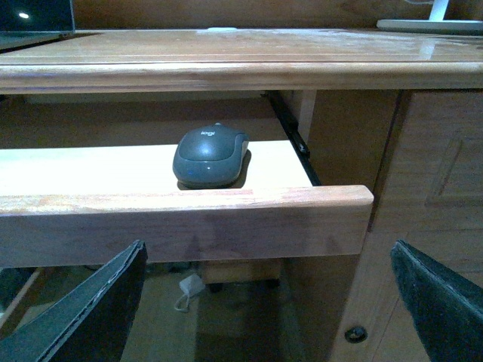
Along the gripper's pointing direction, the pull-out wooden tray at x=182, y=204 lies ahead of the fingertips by 0.087 metres.
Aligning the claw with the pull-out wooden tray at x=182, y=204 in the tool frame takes 0.047 metres to the left and 0.040 metres down.
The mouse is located 0.144 metres from the end effector's fingertips.
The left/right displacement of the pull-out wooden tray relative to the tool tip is 0.047 metres to the left.
